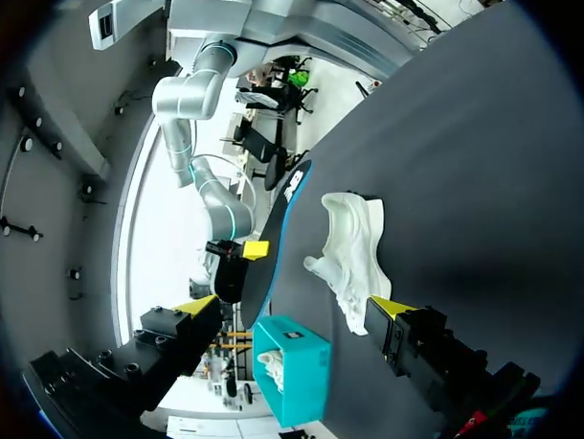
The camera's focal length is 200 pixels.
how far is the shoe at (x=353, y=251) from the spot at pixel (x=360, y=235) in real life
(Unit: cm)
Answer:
3.4cm
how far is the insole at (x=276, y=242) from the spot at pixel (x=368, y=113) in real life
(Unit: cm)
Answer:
42.8cm
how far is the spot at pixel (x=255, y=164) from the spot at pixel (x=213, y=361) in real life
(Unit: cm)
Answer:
326.1cm
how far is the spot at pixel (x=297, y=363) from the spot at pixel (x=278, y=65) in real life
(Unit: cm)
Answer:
411.3cm
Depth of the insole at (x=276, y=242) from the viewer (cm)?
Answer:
26.1cm
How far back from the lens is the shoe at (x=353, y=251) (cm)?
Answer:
34.2cm
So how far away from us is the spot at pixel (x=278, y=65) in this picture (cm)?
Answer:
296.4cm
